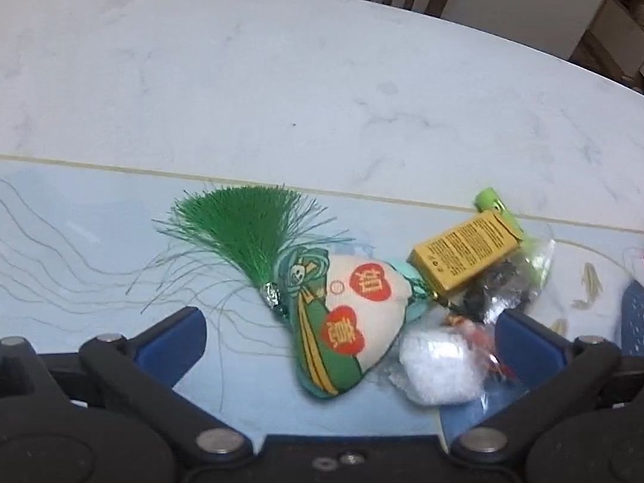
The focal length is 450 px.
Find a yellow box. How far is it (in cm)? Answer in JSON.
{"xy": [454, 257], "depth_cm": 25.6}
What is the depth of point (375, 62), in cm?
42.0
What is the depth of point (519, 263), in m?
0.256
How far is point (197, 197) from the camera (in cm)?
27.4
